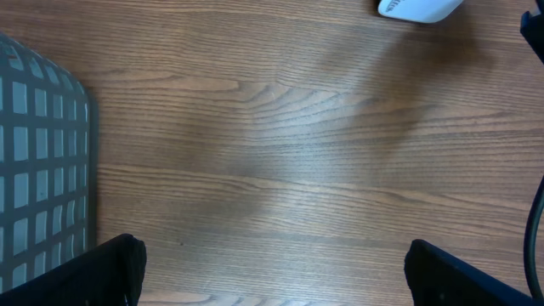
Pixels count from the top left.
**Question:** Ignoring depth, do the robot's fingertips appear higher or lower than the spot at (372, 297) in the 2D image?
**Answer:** higher

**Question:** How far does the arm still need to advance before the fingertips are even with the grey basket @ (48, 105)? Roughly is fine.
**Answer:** 16 cm

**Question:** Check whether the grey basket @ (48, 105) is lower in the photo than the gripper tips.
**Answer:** no

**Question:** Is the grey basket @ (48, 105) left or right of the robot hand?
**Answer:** left

